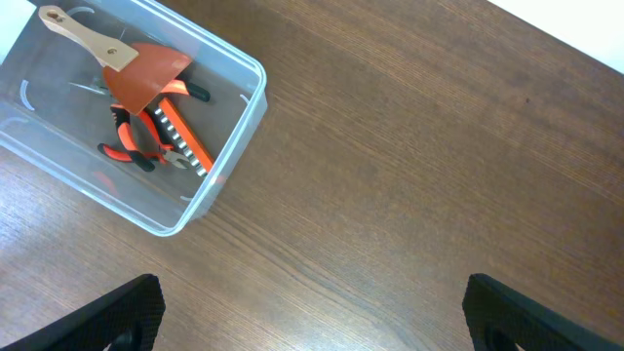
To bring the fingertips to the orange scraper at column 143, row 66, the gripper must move 20 centimetres left, 3 centimetres up and 32 centimetres forward.
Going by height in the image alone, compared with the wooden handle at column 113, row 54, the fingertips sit lower.
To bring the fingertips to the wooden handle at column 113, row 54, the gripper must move 23 centimetres left, 5 centimetres up and 32 centimetres forward.
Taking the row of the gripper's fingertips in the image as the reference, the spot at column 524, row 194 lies above it.
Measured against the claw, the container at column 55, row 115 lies left.
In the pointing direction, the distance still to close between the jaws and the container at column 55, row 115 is 31 centimetres.
